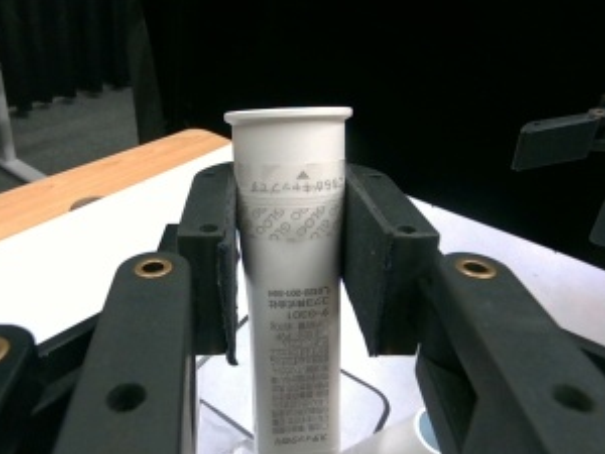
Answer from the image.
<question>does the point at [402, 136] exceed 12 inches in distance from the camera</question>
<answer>yes</answer>
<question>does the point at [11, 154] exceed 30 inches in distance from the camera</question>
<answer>yes</answer>
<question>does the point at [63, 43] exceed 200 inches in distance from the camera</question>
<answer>no</answer>
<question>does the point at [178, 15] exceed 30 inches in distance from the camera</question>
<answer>yes</answer>
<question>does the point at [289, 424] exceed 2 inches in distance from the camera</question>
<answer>yes</answer>
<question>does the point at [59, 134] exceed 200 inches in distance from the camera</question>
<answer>no</answer>
